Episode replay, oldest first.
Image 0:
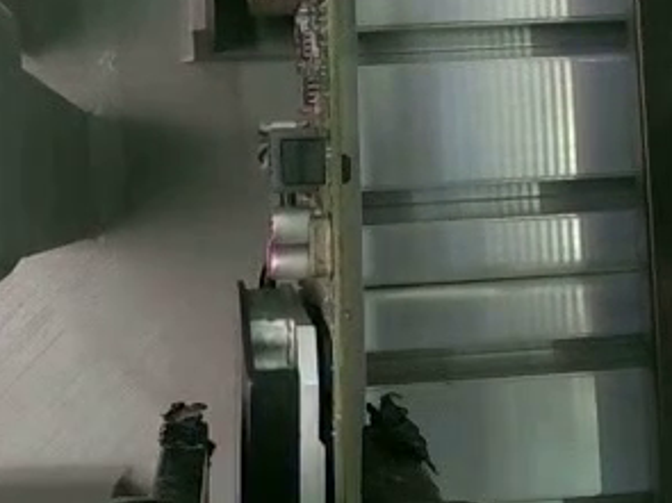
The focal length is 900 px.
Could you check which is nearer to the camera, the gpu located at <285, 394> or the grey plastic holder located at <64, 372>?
the gpu
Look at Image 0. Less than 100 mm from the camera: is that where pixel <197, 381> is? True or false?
false
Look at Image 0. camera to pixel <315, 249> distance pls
143 mm
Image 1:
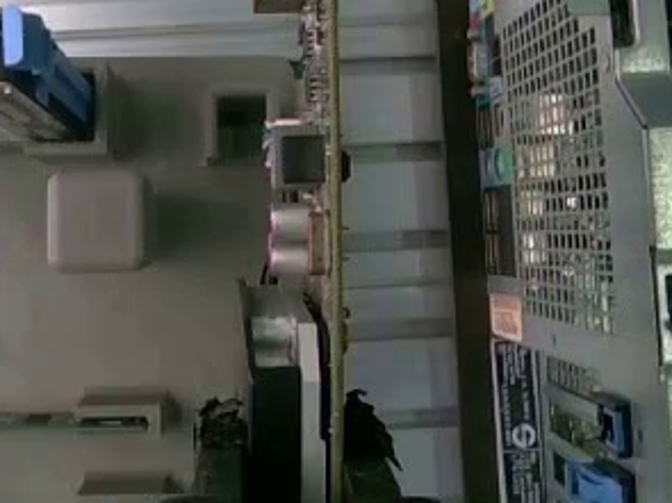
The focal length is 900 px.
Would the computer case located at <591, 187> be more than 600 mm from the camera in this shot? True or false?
false
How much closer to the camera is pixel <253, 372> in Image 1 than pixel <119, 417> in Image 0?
74 mm
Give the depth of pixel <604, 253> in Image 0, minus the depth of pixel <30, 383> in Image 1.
-153 mm
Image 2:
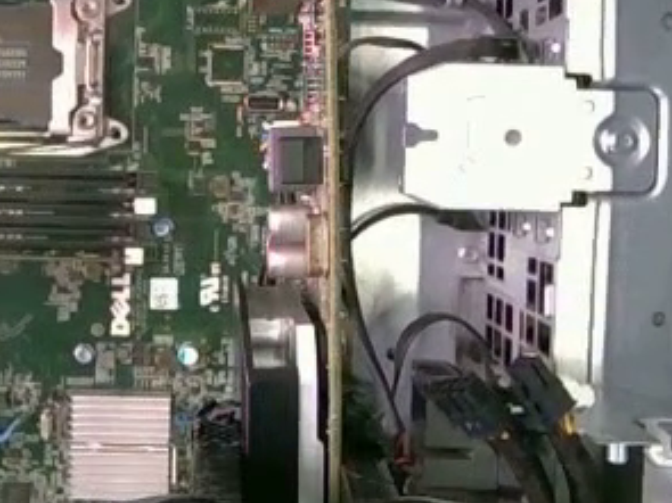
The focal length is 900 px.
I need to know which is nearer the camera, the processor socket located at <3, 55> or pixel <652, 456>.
pixel <652, 456>
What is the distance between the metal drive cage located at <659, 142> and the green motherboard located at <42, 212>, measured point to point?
236 mm
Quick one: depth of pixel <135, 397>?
373 mm
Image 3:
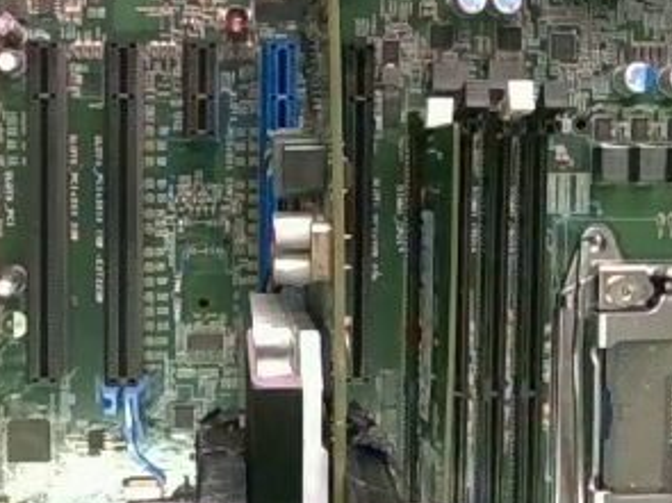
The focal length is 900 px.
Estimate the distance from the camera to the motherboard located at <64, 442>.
241 mm
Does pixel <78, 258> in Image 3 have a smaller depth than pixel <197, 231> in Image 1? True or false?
true
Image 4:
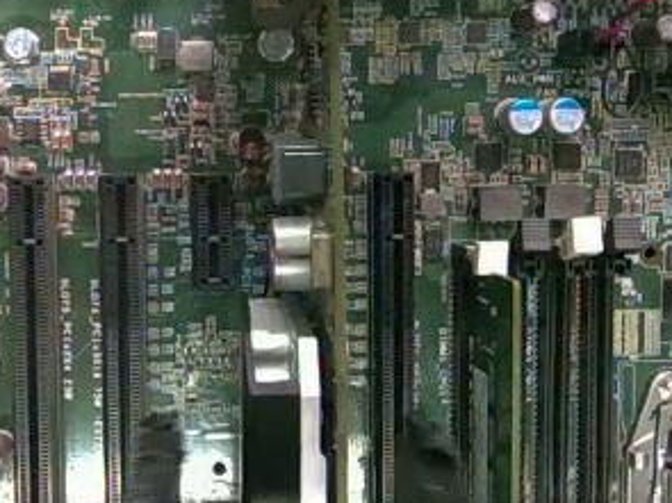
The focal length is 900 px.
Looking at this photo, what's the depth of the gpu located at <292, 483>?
141 mm
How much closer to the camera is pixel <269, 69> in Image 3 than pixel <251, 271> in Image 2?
147 mm
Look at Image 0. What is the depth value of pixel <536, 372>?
232 mm
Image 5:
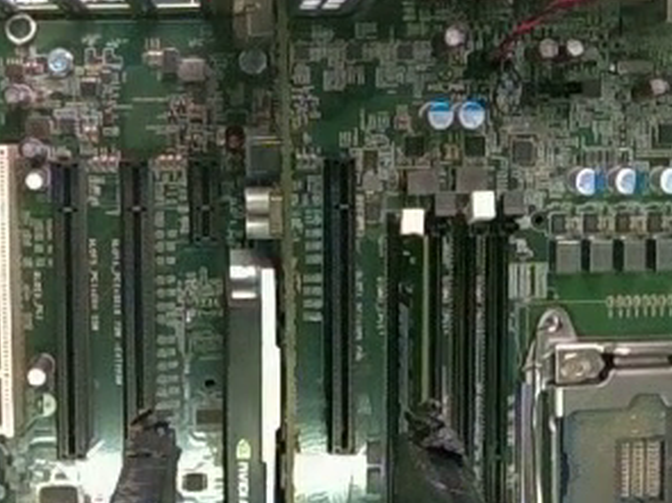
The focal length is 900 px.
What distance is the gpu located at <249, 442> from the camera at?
208 mm
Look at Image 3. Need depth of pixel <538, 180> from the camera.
246 mm
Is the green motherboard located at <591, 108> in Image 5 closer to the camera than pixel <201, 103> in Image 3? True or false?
false
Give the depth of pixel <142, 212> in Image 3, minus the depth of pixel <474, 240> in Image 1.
-160 mm
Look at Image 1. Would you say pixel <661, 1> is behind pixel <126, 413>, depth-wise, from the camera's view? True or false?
false
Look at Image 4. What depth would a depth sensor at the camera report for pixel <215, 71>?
202 mm
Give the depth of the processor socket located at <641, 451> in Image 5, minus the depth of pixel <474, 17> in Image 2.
-93 mm
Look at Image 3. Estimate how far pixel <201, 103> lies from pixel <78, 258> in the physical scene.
53 mm
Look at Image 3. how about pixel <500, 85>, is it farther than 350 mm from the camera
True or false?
false
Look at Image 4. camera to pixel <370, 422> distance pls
214 mm
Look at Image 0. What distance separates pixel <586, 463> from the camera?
235 mm
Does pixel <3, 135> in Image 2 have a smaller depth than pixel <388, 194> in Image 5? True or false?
false
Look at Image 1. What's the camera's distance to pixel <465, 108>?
393 mm
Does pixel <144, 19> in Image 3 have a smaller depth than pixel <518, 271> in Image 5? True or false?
true
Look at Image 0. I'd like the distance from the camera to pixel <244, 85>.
213 mm
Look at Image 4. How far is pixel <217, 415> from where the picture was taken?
211 mm
